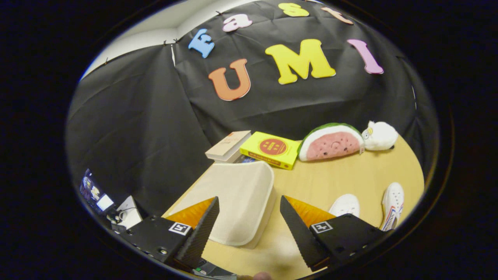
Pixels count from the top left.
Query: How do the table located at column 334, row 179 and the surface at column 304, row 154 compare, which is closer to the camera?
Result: table located at column 334, row 179
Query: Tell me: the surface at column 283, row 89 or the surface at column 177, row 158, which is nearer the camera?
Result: surface at column 283, row 89
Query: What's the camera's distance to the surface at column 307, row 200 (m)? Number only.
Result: 0.320
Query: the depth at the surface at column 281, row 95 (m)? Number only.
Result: 0.690
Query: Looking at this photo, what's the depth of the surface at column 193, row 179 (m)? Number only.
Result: 0.931
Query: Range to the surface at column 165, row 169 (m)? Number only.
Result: 0.774
